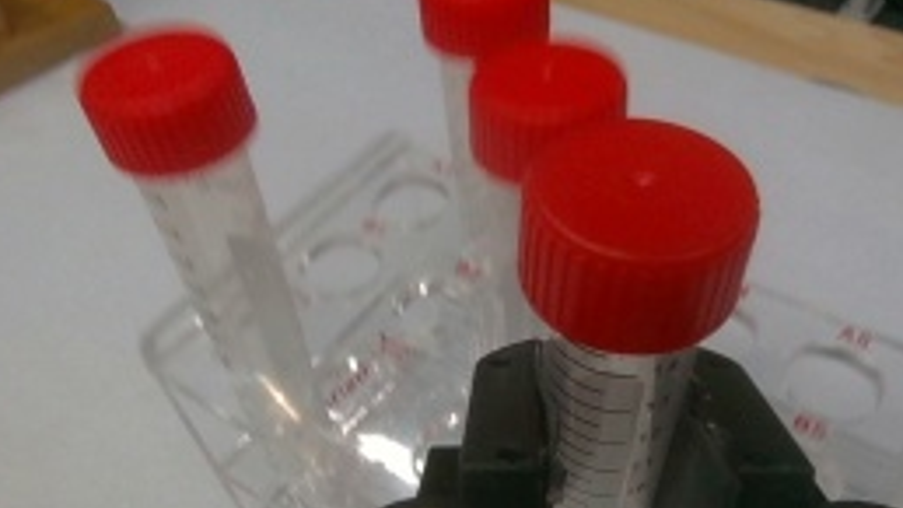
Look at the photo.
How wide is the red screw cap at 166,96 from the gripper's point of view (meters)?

0.020

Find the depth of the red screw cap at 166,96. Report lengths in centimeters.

9.6

